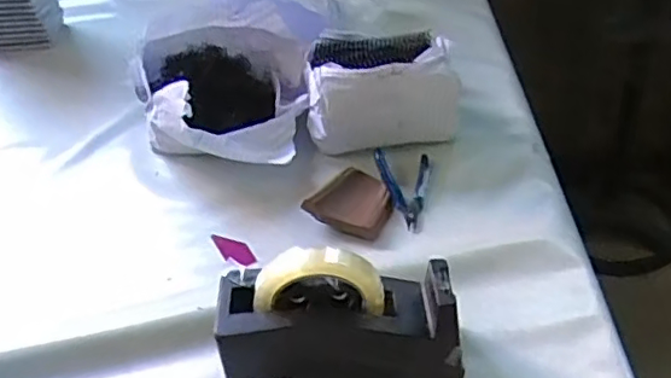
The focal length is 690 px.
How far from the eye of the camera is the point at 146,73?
3.000ft

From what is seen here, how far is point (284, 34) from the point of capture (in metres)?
0.94

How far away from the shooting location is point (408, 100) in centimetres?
84.3

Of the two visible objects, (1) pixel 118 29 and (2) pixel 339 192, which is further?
(1) pixel 118 29

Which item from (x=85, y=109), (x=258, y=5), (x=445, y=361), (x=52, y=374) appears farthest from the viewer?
(x=85, y=109)

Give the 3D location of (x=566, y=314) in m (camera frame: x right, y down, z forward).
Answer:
(0.220, 0.120, 0.655)

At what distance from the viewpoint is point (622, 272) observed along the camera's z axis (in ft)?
6.11

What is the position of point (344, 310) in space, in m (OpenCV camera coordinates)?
(0.007, 0.100, 0.562)

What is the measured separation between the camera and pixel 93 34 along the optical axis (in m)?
1.25

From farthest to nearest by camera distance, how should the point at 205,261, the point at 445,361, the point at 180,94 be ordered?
the point at 180,94, the point at 205,261, the point at 445,361

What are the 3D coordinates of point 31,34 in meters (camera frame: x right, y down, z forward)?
(-0.531, -0.270, 1.198)

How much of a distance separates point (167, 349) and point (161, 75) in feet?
1.34

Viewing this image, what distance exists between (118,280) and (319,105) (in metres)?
0.31

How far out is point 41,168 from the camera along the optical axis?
1050 millimetres

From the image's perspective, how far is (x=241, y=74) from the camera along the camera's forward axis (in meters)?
0.95

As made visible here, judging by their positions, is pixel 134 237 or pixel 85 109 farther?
pixel 85 109

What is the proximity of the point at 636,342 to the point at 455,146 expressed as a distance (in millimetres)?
1119

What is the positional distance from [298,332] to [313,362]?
3.7cm

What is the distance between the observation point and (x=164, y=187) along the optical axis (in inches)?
34.49

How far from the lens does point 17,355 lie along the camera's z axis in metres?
0.64

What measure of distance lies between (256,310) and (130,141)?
1.572 feet

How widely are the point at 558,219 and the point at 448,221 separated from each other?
0.12 meters
